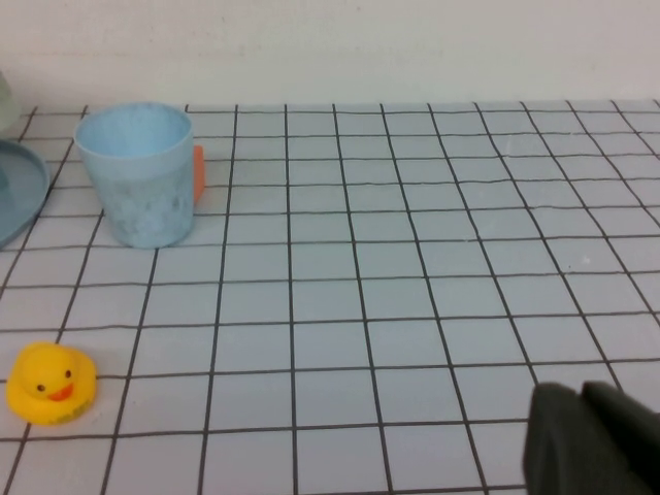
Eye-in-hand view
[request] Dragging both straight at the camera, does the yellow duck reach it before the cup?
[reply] yes
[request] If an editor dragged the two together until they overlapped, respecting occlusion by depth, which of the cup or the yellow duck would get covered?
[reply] the cup
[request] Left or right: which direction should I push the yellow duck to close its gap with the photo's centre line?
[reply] right
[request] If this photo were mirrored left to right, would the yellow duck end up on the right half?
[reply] yes
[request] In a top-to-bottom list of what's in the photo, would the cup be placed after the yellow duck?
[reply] no
